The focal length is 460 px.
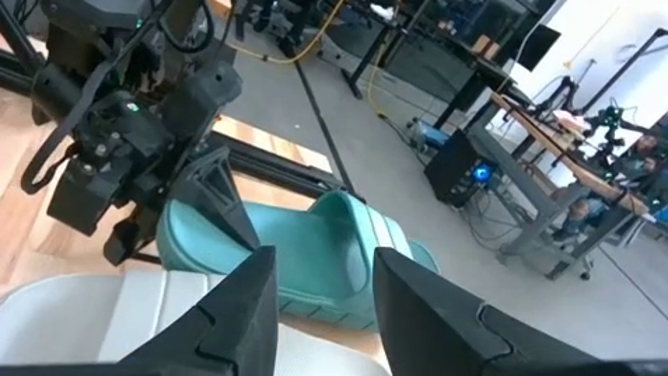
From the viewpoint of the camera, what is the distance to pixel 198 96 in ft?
0.958

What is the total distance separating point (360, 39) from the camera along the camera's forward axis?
198.14 inches

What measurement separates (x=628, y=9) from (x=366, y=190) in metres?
3.839

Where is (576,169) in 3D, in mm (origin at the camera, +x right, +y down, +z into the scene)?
(1627, -129, 3231)

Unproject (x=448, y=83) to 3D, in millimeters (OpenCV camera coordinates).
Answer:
(1345, -1241, 5554)

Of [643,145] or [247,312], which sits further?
[643,145]

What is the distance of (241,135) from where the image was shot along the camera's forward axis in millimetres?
869

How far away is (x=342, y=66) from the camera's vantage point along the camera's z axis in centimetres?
520.8

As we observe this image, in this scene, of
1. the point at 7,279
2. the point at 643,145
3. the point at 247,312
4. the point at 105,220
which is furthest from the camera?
the point at 643,145

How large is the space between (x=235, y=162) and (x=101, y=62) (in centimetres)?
48.0

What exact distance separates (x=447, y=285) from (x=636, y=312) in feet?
16.162

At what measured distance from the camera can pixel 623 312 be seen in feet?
13.075

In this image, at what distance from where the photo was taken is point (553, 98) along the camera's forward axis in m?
3.774

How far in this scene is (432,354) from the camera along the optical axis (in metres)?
0.077

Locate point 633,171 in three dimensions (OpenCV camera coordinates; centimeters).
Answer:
(213.3, -11.6, 345.0)

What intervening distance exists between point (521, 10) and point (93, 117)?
5.732m

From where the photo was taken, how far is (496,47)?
4178 mm

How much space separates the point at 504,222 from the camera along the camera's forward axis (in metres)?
3.739

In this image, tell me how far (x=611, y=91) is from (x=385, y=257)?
4.490 meters

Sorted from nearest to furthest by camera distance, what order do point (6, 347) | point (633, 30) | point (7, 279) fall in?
point (6, 347), point (7, 279), point (633, 30)

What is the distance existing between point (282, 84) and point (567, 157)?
222.4 centimetres

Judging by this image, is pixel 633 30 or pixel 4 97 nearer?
pixel 4 97

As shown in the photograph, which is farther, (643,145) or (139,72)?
(643,145)
